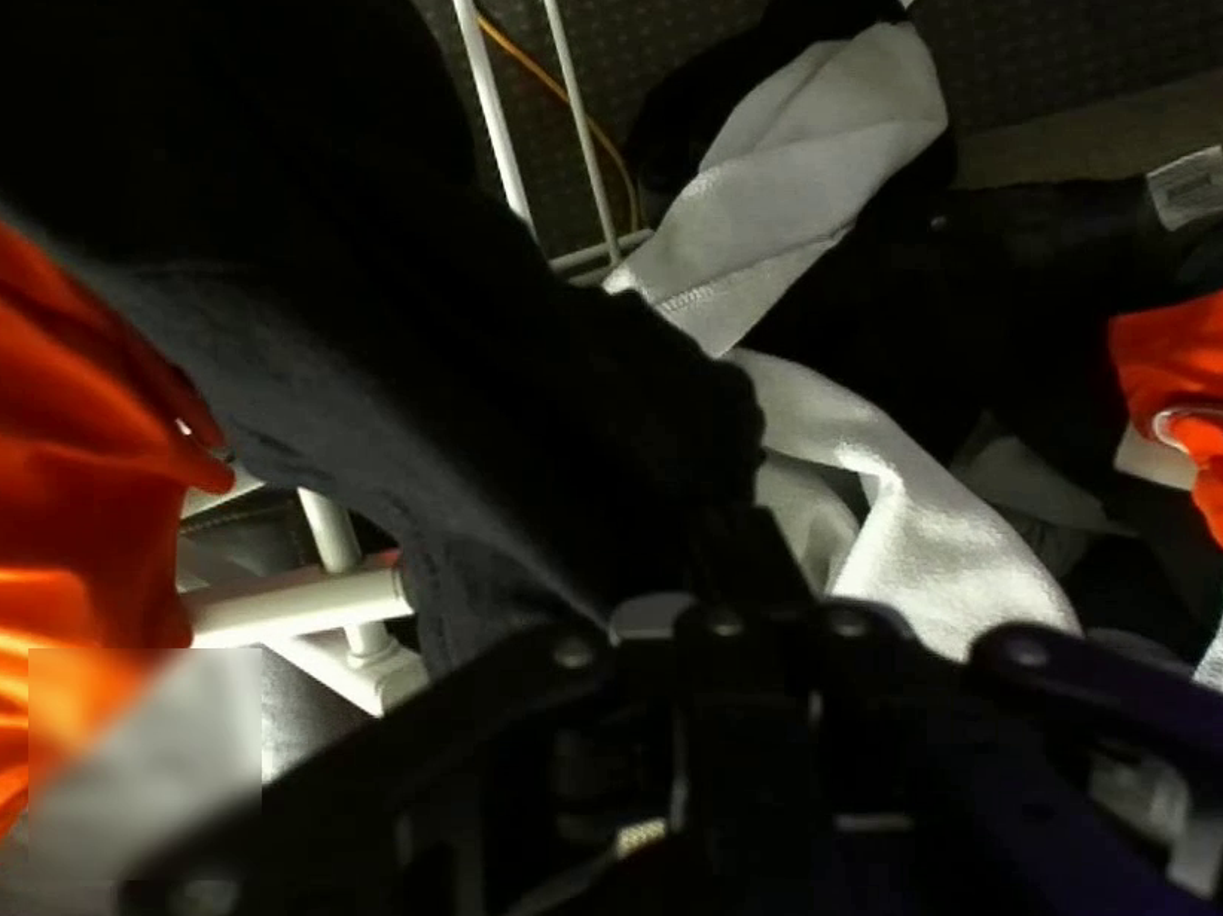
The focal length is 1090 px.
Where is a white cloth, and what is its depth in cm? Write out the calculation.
Position in the image: (842, 115)
Edge pixels: (724, 125), (840, 237)
Apparent span = sqrt((840 - 724)^2 + (237 - 125)^2) = 161 px
Actual span ≈ 9.3 cm
Distance from the camera = focal length * actual span / apparent span = 1090 * 9.3 / 161 = 63.0 cm
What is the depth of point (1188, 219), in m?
0.708
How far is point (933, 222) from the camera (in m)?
0.600
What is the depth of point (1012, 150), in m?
0.757
